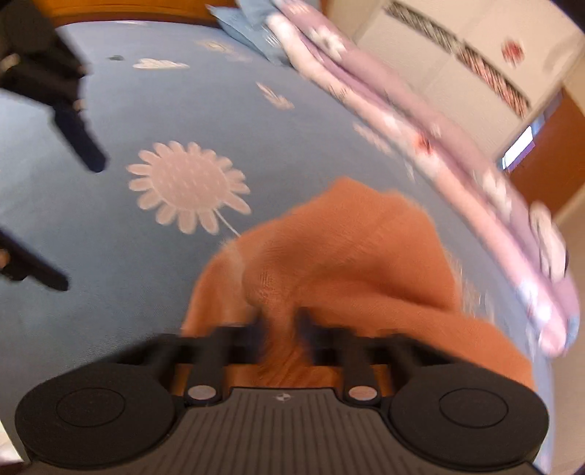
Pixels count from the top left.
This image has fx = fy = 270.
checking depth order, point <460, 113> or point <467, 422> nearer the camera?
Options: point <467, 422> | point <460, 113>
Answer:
point <467, 422>
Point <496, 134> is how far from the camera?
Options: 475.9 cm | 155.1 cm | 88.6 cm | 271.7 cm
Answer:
155.1 cm
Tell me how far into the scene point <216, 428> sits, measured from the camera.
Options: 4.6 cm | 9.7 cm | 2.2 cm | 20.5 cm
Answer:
4.6 cm
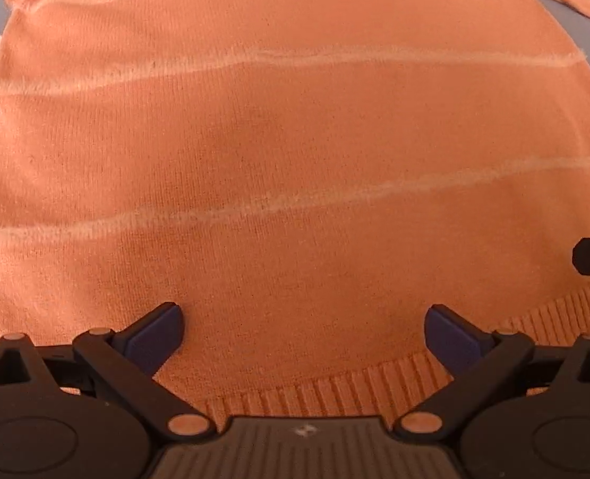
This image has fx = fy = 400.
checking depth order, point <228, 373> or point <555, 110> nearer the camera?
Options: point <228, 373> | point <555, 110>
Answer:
point <228, 373>
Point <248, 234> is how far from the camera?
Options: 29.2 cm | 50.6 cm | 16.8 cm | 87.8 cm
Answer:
16.8 cm
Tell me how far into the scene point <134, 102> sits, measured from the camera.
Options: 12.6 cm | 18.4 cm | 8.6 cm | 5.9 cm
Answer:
18.4 cm
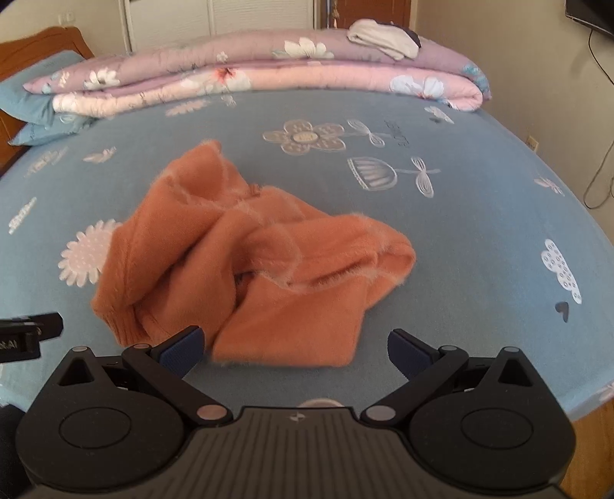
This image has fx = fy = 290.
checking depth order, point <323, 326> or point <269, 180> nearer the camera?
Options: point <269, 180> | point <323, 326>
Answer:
point <323, 326>
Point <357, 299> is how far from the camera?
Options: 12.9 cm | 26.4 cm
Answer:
26.4 cm
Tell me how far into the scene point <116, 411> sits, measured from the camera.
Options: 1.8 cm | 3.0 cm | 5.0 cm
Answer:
5.0 cm
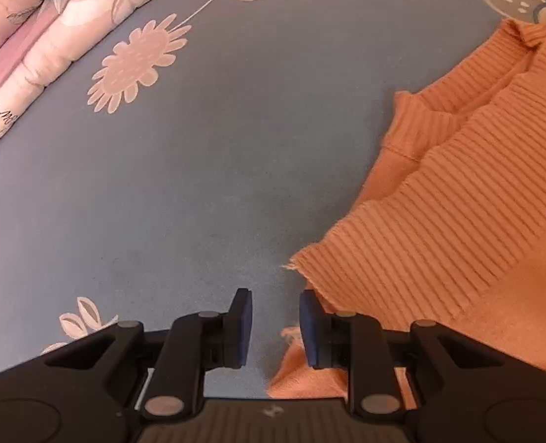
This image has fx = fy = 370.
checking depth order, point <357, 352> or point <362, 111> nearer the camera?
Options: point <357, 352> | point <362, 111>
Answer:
point <357, 352>
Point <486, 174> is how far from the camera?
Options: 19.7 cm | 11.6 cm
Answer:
19.7 cm
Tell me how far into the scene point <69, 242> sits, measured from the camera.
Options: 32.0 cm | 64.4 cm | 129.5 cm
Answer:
32.0 cm
